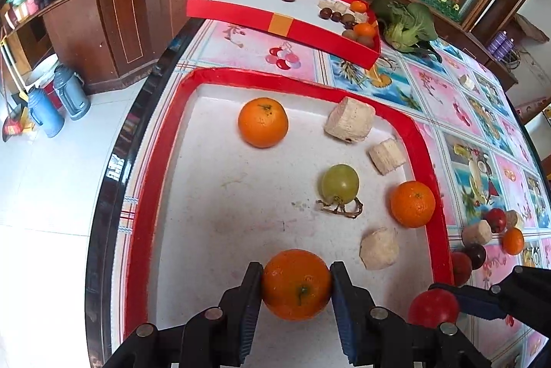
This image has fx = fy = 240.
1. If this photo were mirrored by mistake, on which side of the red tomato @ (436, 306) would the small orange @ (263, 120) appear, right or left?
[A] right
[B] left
[A] right
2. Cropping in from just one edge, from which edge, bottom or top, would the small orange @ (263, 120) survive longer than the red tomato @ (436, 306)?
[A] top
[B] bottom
[B] bottom
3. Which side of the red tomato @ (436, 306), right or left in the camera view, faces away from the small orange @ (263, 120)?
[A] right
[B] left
[A] right
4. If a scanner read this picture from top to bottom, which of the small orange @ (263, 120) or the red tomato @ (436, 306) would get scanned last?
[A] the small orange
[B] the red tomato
[B] the red tomato
